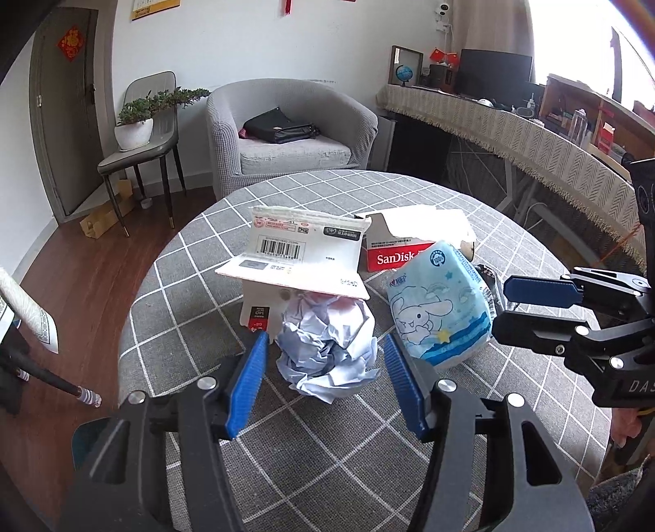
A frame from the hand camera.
[request] Looking at the paper ball, how wide is it in cm?
[reply] Approximately 5.2cm
[request] What distance separates the paper ball from the camera in cm?
[reply] Approximately 11.2cm
